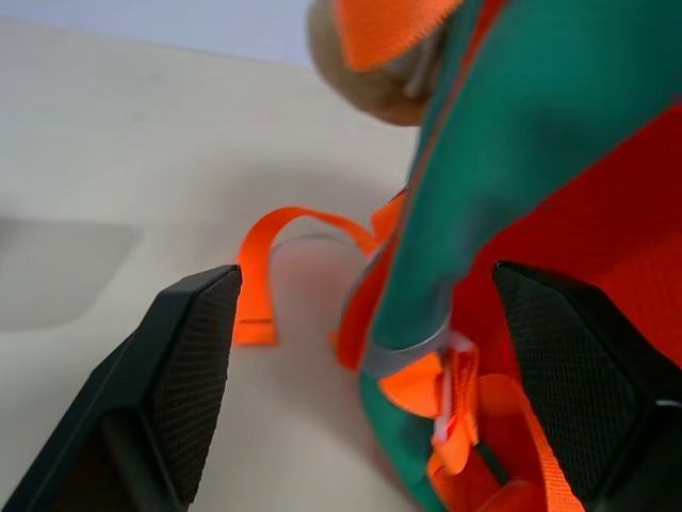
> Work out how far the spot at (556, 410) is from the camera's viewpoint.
~0.076 m
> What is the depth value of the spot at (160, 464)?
~0.062 m
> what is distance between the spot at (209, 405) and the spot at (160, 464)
~0.018 m
